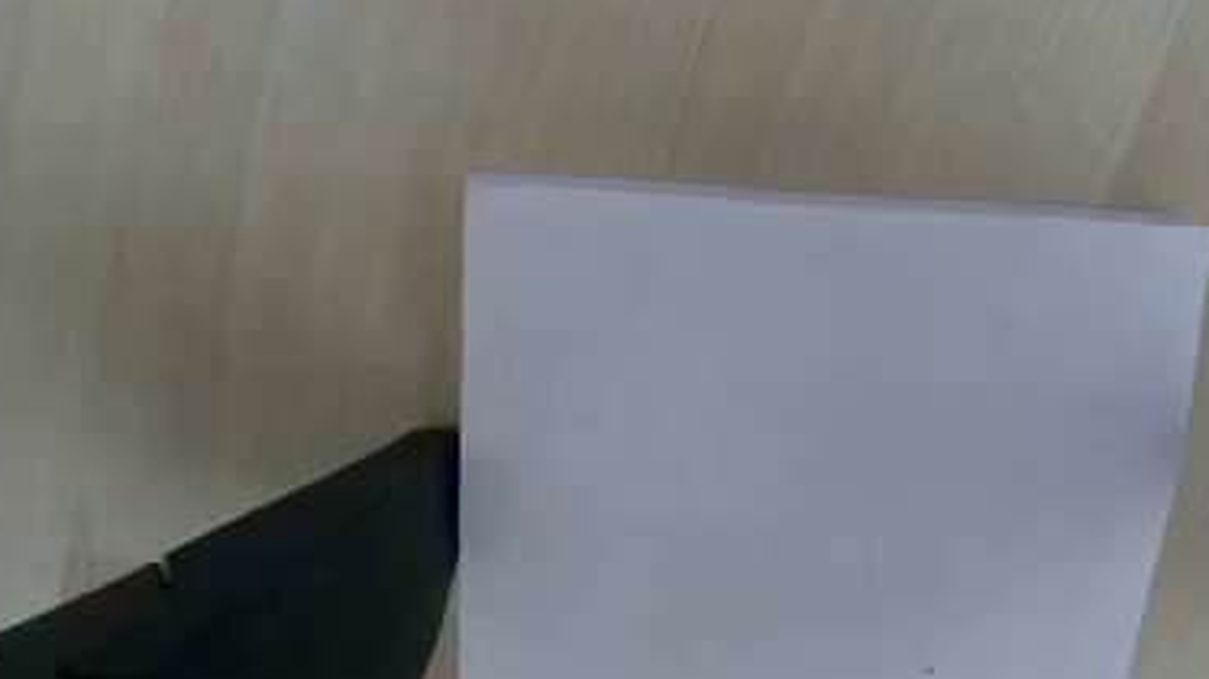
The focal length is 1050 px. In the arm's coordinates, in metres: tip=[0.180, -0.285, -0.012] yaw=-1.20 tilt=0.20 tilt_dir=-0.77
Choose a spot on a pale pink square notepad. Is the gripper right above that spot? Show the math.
Pale pink square notepad: at (825, 502)
Where the gripper would land: (833, 484)
Offset right in the picture ≈ -0.003 m
Offset up in the picture ≈ 0.003 m
Picture right, in the arm's axes = (cos(yaw), sin(yaw)) = (cos(-1.20), sin(-1.20)) = (0.362, -0.932)
Picture up, in the arm's axes = (-sin(yaw), cos(yaw)) = (0.932, 0.362)
Move = offset right * picture right + offset up * picture up = -0.003 * (0.362, -0.932) + 0.003 * (0.932, 0.362) = (0.002, 0.004) m
Target = tip + move = (0.180, -0.285) + (0.002, 0.004) = (0.182, -0.281) m
Length of the move = sqrt(0.002^2 + 0.004^2) = 0.004 m
Lined up (within 0.02 m)? 0.004 < 0.02, so yes
